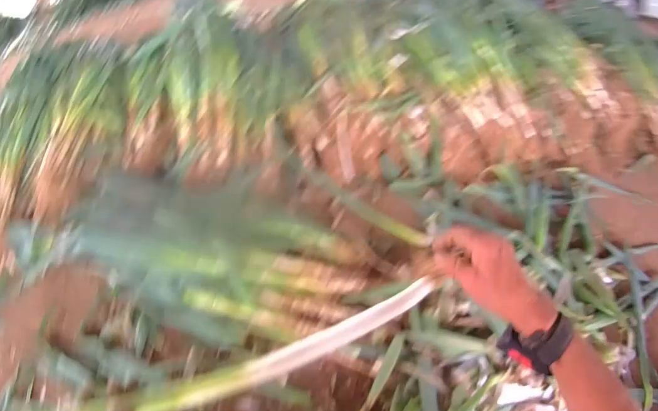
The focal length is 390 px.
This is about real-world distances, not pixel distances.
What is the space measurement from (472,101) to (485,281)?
45.04 inches

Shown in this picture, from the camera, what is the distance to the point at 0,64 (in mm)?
2984

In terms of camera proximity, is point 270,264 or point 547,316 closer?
point 547,316

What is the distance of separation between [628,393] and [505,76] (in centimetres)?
138.6

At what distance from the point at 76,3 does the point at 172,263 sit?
455.3cm

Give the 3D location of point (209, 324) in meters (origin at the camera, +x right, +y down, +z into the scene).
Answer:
(-0.283, 0.281, 0.850)

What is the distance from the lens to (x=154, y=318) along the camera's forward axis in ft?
2.828

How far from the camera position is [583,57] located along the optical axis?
143.8 centimetres

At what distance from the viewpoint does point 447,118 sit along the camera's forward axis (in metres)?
1.274

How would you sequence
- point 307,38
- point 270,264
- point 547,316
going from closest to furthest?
point 547,316, point 270,264, point 307,38

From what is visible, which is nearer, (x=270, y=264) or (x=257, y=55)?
(x=270, y=264)

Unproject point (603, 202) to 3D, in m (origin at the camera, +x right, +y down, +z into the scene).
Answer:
(0.939, -0.045, 1.072)

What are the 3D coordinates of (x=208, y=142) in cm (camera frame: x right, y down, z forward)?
(-36.1, -19.8, 112.3)

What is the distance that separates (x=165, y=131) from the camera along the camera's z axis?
3.869ft

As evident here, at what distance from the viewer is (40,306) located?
0.884m

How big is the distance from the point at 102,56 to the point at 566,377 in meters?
1.793

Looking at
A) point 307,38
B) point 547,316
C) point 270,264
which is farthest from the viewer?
point 307,38

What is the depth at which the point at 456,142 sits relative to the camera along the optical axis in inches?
49.89

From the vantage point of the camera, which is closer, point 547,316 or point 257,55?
point 547,316

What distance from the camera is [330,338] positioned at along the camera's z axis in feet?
1.341

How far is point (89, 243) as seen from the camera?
3.261 ft

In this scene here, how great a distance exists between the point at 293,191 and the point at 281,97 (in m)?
0.393

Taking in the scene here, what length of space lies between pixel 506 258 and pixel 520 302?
4.6 cm
